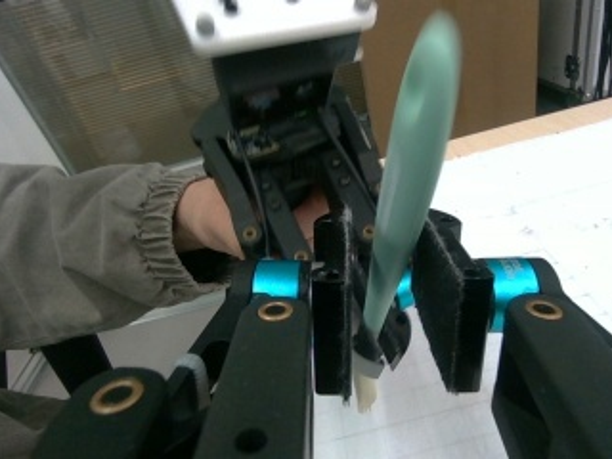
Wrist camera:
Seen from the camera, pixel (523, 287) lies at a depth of 7 cm.
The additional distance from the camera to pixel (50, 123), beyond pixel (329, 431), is 174 cm.
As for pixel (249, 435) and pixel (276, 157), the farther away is pixel (276, 157).
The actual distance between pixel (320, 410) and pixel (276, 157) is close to 17 cm.
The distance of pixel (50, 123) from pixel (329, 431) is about 219 cm.
